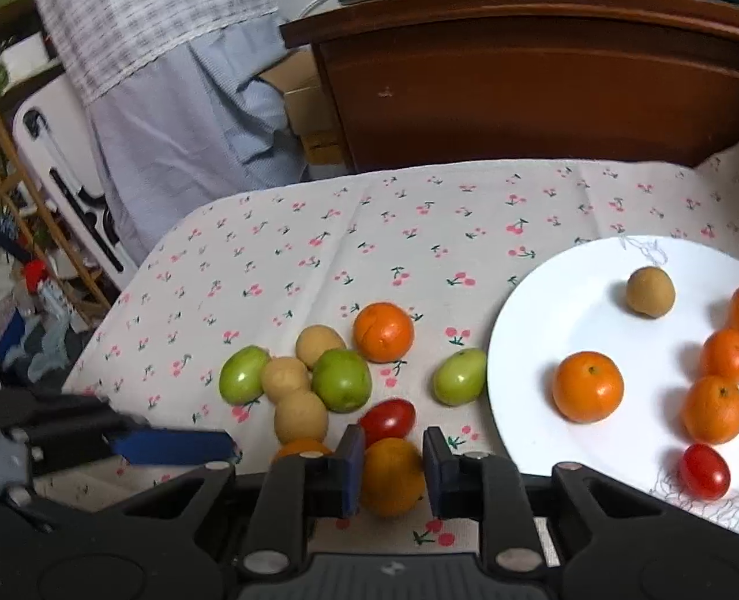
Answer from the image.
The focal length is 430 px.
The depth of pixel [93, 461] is 146mm.
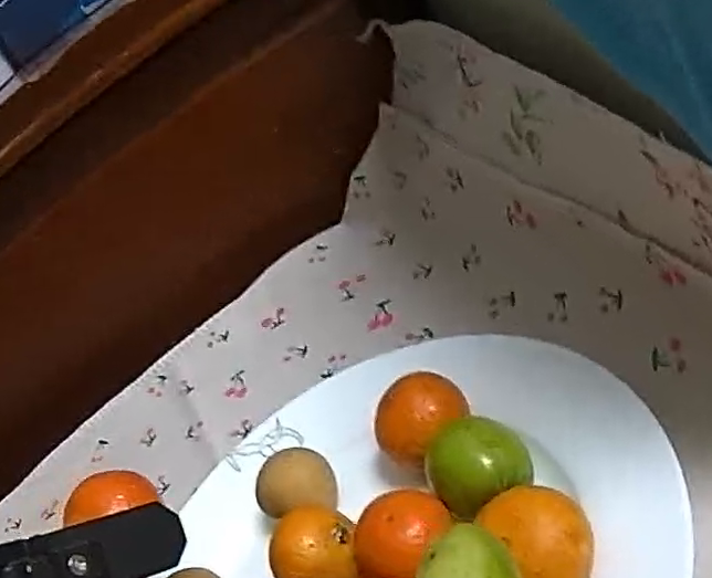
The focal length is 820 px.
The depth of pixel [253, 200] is 443mm.
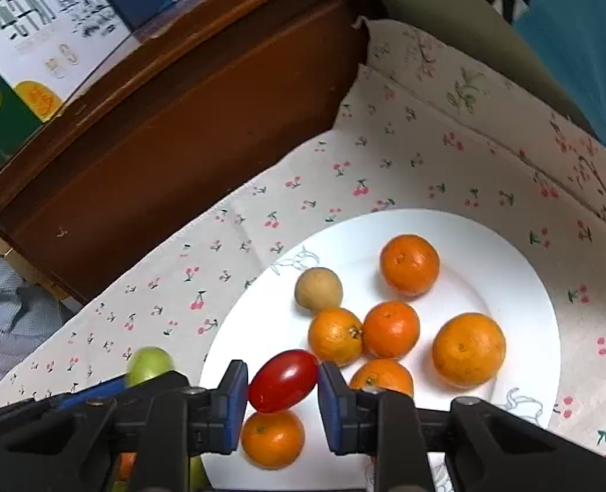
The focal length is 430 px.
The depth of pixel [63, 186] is 388mm.
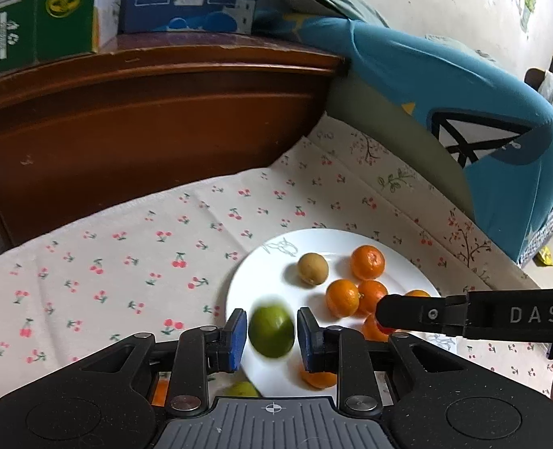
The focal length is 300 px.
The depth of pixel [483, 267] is 259mm.
